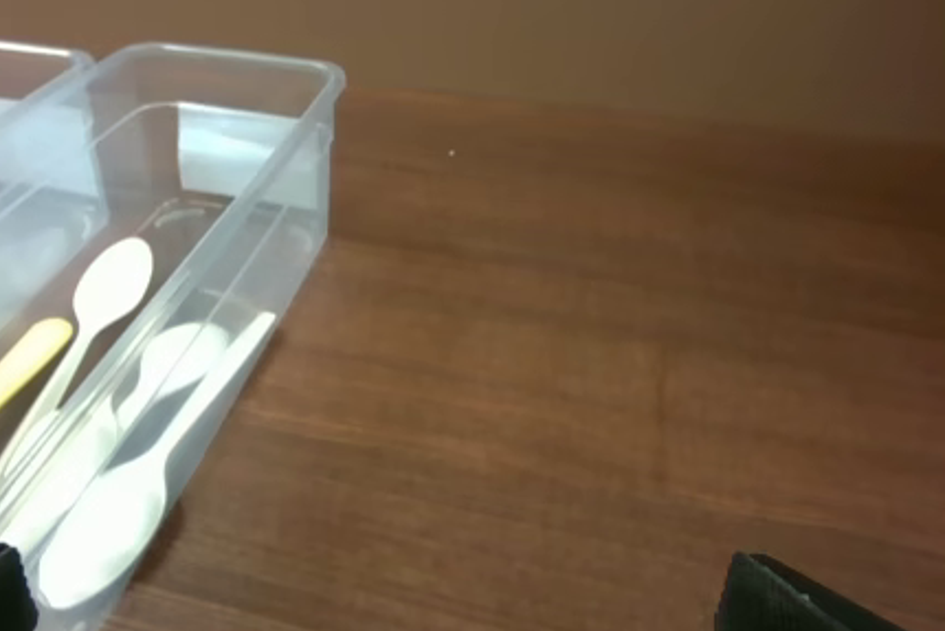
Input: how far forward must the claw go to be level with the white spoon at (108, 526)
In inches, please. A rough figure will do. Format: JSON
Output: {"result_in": 5}
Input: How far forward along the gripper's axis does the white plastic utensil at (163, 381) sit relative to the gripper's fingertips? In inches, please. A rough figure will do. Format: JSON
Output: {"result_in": 8}
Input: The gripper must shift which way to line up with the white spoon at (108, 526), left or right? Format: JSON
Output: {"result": "left"}
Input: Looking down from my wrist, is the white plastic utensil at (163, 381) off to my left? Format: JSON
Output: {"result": true}
